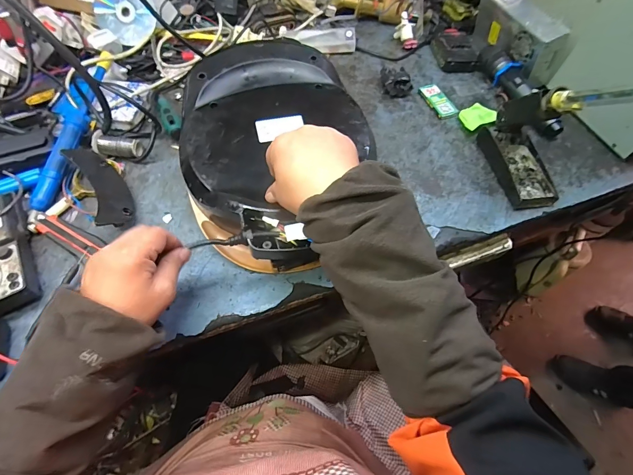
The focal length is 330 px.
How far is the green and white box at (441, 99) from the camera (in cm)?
65.6
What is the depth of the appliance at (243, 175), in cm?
48.1
